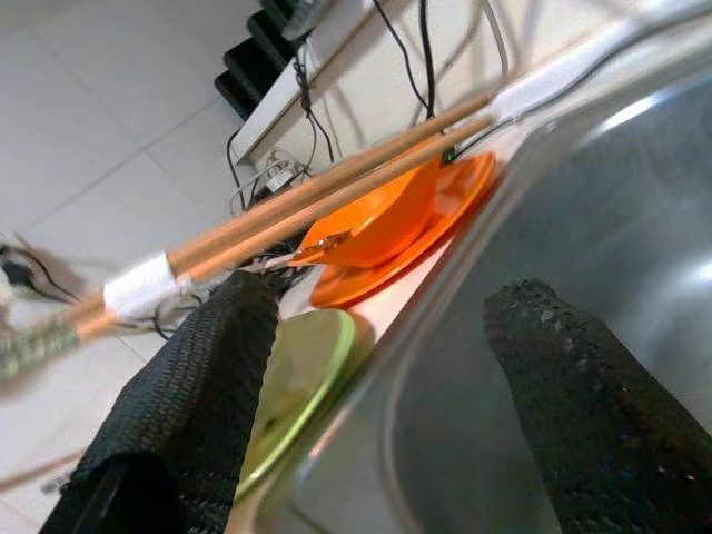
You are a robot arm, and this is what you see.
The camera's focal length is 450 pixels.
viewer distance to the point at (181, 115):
91 cm
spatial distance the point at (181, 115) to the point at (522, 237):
80 cm
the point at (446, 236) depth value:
38 cm
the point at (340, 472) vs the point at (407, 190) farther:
The point at (407, 190)
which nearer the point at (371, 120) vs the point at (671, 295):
The point at (671, 295)
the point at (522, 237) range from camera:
34 cm
